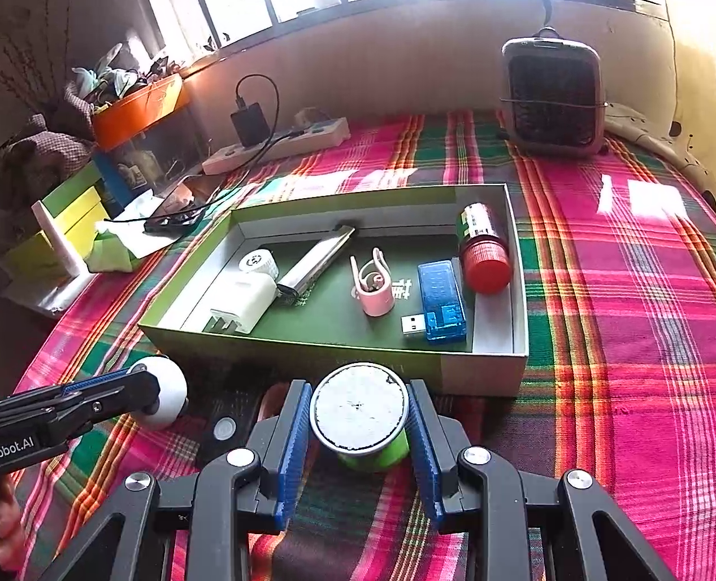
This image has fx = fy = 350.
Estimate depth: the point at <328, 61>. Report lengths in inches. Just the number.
19.9
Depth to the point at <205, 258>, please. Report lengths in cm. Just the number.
27.9
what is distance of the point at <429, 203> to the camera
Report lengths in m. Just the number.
0.254
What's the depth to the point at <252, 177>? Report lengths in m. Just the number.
0.478
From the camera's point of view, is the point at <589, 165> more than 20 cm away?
Yes
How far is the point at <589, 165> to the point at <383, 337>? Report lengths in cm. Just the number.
30.8
